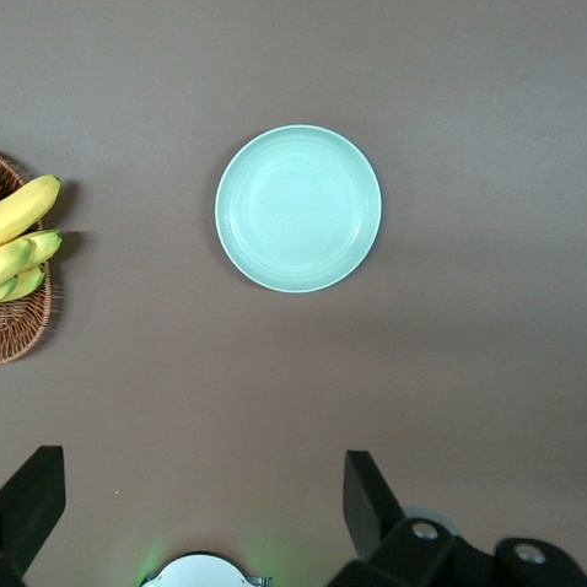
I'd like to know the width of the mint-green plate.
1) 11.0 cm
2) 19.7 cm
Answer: 2)
